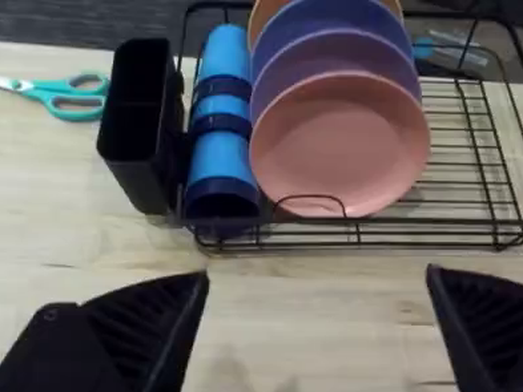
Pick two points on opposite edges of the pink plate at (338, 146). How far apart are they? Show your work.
True size ≈ 17.2 cm
Edges: (250, 143), (429, 143)
Apparent size = 429 − 250 = 179 px
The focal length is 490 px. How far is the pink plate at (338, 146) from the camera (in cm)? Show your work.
Distance from the camera = focal length × true size / apparent size = 490 × 17.2 / 179 = 47.1 cm
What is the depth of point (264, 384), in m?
0.464
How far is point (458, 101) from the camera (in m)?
0.661
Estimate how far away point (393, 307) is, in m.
0.512
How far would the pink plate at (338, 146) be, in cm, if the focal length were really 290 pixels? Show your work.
Distance from the camera = focal length × true size / apparent size = 290 × 17.2 / 179 = 27.9 cm
